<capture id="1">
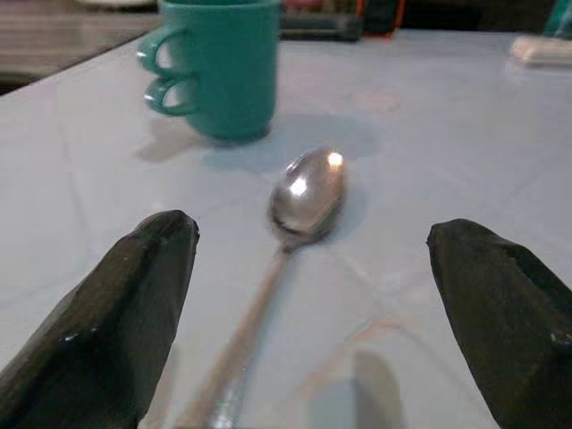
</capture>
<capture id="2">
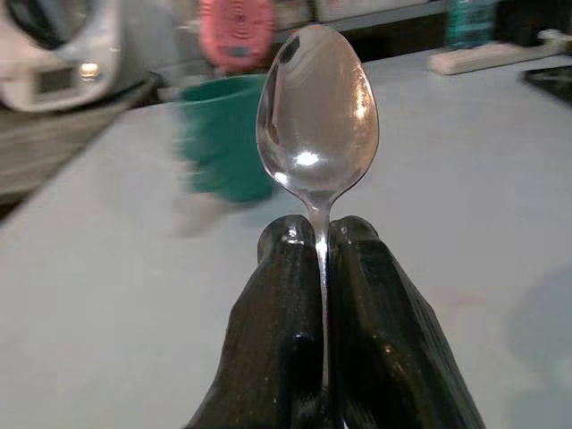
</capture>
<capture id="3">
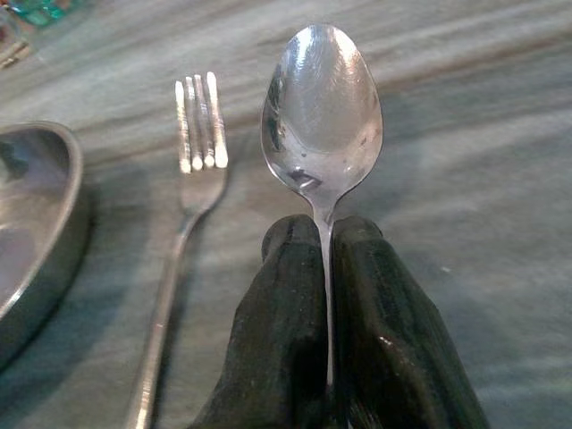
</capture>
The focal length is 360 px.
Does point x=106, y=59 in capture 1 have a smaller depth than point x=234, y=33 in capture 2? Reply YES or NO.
YES
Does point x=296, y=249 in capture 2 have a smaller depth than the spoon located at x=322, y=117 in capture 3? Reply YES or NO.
YES
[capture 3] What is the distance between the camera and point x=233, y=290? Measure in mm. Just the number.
108
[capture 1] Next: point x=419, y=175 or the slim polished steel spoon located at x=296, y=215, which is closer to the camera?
slim polished steel spoon located at x=296, y=215
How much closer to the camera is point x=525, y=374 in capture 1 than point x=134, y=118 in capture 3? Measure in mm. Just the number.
123
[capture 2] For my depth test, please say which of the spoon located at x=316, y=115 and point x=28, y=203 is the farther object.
point x=28, y=203
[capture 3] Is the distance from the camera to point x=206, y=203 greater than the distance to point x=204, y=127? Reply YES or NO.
NO
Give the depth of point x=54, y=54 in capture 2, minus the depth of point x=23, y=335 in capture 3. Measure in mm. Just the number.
693
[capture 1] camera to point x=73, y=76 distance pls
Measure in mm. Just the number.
401
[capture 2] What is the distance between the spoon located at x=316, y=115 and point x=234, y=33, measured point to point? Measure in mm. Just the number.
585
